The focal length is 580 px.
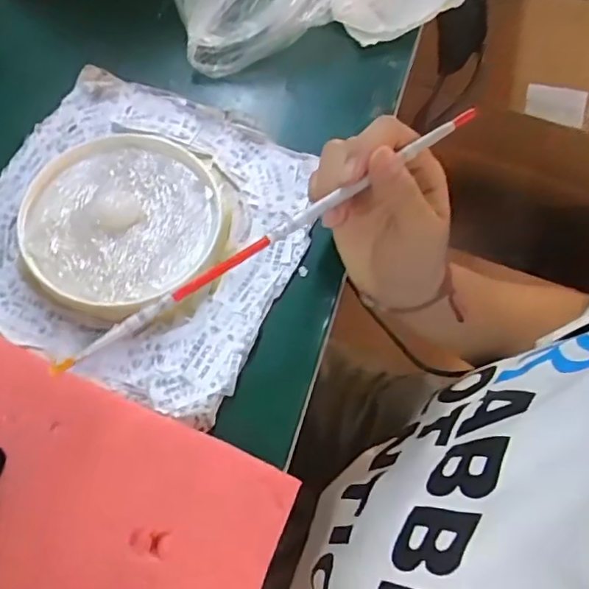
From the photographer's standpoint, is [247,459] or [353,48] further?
[353,48]

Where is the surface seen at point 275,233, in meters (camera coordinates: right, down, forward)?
(-0.009, -0.030, 0.284)

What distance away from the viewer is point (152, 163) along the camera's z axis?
0.373 meters

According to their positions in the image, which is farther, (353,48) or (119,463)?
(353,48)

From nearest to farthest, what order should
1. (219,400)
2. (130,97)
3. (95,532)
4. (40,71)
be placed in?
(95,532) → (219,400) → (130,97) → (40,71)

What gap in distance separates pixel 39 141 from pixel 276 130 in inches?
6.35

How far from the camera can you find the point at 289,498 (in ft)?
0.974

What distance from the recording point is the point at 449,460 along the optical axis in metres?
0.303

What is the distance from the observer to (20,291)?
0.344m

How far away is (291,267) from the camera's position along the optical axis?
362mm

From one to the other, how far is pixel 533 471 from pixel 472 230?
87.0 centimetres

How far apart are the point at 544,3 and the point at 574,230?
15.53 inches

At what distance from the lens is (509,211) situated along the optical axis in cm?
103.3

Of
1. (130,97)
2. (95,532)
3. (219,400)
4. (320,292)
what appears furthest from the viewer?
(130,97)

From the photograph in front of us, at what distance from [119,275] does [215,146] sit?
11.8cm

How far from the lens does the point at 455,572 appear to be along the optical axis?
0.249m

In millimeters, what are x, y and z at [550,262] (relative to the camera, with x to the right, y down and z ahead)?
(492, -62, 1111)

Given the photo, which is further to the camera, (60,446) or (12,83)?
(12,83)

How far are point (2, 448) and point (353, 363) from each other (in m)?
0.425

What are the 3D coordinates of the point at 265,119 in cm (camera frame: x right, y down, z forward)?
(-2.1, -12.4, 41.1)

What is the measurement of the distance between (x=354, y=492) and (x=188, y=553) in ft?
0.416

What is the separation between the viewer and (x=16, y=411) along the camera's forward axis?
1.016 feet

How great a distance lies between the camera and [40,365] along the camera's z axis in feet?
1.057
